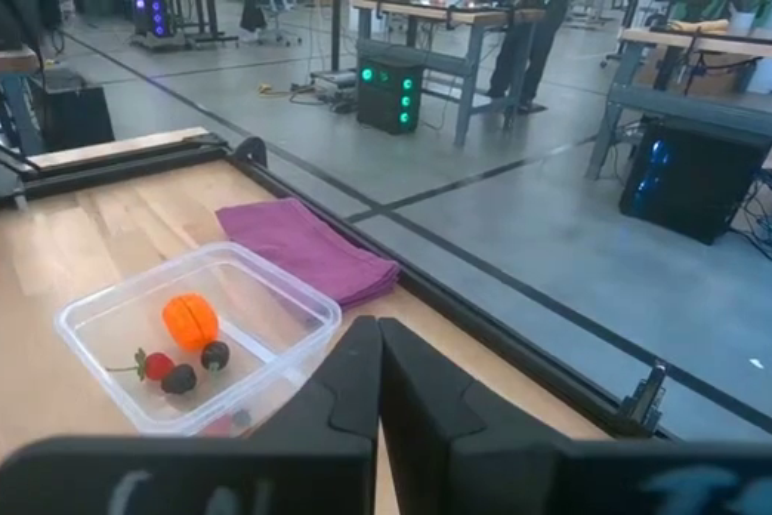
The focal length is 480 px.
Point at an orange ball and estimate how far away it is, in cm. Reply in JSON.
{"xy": [191, 317], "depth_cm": 40.6}
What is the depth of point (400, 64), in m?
3.34
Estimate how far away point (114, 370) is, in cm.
40.1
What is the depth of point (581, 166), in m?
3.15
